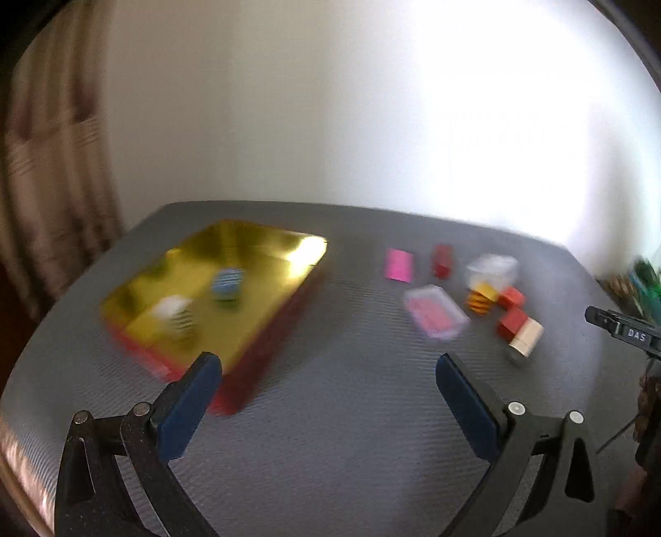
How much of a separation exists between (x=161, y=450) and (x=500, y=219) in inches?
28.04

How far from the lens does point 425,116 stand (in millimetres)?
447

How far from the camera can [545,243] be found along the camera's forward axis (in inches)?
20.74

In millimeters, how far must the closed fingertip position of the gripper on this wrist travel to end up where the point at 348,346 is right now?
148

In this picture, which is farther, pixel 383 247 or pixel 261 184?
pixel 261 184

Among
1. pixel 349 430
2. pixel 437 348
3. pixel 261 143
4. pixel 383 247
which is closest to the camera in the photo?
pixel 349 430

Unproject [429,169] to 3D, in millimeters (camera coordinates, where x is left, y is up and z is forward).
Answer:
(-226, 252, 516)

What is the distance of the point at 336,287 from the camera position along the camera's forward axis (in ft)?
1.150

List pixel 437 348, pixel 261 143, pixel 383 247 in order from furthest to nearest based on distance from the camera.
pixel 261 143 > pixel 383 247 > pixel 437 348

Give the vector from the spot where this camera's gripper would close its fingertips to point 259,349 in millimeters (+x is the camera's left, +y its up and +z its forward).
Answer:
(64, -29, 88)

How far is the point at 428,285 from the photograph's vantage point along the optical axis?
0.368 metres

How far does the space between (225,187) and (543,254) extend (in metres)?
0.890

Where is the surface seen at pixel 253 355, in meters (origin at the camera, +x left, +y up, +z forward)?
(0.068, -0.067, 0.209)

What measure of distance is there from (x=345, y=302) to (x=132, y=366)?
11.03 inches

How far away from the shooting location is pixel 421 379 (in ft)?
0.784

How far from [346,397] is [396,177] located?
492mm

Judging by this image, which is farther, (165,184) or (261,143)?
(165,184)

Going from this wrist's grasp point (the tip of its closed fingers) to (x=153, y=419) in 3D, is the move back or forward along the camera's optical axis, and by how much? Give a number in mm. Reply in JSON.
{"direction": "back", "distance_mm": 77}

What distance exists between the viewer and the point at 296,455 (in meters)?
0.173

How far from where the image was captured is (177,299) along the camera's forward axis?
0.995ft

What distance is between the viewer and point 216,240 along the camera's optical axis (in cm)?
37.0

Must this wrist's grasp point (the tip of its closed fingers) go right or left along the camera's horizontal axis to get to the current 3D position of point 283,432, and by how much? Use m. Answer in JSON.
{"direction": "left", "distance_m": 0.041}

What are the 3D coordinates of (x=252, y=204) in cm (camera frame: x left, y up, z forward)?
(19.1, 18.3, 58.2)

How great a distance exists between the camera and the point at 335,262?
1.301ft

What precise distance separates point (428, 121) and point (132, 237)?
2.334 ft

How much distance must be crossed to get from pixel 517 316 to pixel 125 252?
0.706 m
